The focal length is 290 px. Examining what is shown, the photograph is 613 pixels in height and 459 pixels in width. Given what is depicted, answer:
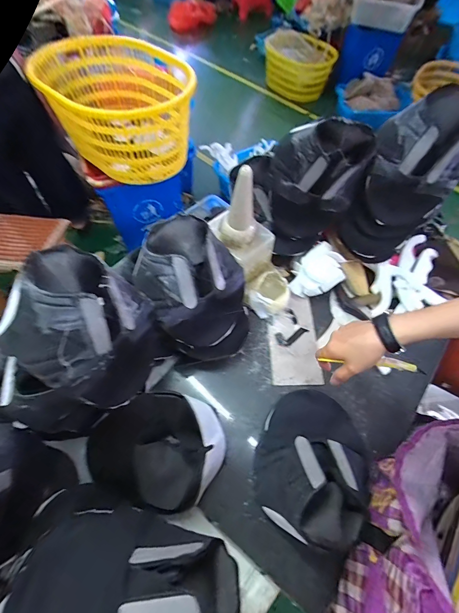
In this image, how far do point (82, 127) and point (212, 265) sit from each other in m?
0.860

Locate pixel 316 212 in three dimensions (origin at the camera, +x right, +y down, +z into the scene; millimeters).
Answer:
(170, -184, 574)

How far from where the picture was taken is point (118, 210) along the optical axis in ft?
4.408

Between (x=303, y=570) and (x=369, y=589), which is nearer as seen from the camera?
(x=369, y=589)

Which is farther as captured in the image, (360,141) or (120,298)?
(360,141)

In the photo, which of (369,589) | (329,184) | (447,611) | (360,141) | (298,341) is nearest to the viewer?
(447,611)

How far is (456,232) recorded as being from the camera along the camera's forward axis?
1631mm

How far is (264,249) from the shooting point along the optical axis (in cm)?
57.0

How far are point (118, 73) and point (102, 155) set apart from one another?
456mm

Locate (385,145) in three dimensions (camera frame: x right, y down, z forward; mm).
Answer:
(266, -273, 500)

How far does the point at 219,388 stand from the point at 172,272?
0.760 ft

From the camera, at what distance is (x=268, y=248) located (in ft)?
1.899

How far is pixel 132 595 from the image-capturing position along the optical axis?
0.954 ft

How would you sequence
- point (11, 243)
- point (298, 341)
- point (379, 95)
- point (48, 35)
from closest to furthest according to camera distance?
point (298, 341) → point (11, 243) → point (48, 35) → point (379, 95)

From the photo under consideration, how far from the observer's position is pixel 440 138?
0.476 m

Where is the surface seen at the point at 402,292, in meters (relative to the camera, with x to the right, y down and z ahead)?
(0.358, -0.028, 0.607)

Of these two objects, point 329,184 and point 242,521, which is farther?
point 329,184

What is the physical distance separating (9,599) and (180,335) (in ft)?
1.090

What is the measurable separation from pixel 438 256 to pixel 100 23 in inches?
79.96

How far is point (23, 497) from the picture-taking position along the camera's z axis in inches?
16.54

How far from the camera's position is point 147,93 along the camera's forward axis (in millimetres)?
1258

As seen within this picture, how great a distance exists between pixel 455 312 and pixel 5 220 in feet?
4.125

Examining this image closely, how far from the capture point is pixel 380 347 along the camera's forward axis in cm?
37.4
